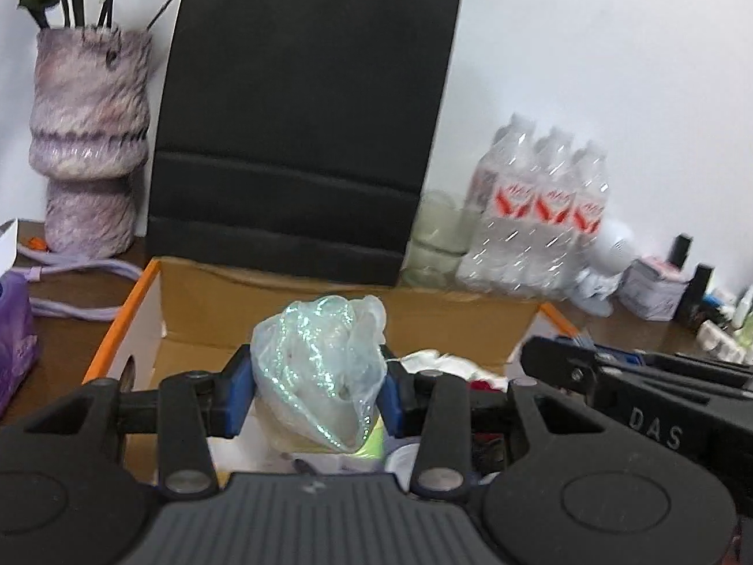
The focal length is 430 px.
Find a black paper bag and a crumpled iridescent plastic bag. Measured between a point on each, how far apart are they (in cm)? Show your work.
Black paper bag: at (296, 122), depth ≈ 38.1 cm
Crumpled iridescent plastic bag: at (322, 370), depth ≈ 12.6 cm
Gap across the image ≈ 15.2 cm
Depth gap = 38.1 - 12.6 = 25.5 cm
Straight-line distance = √(gap across the image² + depth gap²) = √(15.2² + 25.5²) = 29.7 cm
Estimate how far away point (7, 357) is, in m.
0.22
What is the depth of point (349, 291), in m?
0.32
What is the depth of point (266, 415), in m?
0.13
